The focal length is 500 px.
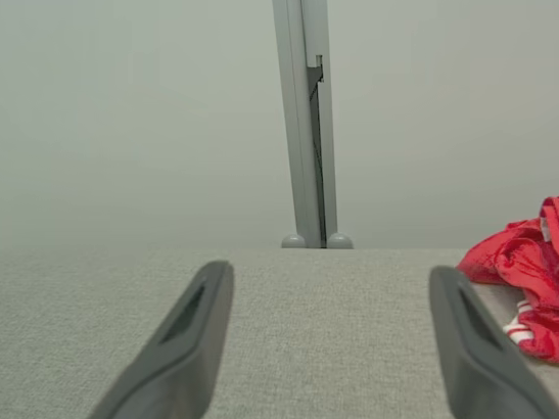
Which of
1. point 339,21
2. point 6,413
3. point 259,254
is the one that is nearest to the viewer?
point 6,413

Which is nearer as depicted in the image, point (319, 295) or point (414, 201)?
point (319, 295)

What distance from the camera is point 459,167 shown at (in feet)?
2.26

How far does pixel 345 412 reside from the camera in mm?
259

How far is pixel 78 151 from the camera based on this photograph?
31.98 inches

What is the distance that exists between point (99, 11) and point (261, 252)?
1.474 feet

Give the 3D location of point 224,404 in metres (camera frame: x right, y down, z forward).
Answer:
(-0.031, 0.108, 0.275)

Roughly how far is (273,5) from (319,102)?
13.4 centimetres

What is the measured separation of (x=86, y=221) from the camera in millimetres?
859

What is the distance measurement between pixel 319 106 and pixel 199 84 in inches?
6.64

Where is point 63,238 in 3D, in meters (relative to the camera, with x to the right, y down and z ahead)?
(-0.360, 0.050, 0.883)

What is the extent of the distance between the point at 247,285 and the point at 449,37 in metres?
0.43

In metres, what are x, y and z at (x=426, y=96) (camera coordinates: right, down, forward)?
(0.196, -0.151, 0.666)

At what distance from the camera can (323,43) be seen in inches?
26.54

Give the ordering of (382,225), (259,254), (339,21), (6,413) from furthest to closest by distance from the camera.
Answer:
1. (382,225)
2. (339,21)
3. (259,254)
4. (6,413)

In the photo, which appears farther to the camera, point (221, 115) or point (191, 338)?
point (221, 115)

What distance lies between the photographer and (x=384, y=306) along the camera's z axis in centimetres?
35.6

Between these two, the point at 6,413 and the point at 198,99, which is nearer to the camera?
the point at 6,413

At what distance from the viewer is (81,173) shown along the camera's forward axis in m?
0.82

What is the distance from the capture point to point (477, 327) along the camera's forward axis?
0.08m

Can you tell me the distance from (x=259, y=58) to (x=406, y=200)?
0.28 m

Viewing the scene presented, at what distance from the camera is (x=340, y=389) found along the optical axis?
0.28 m
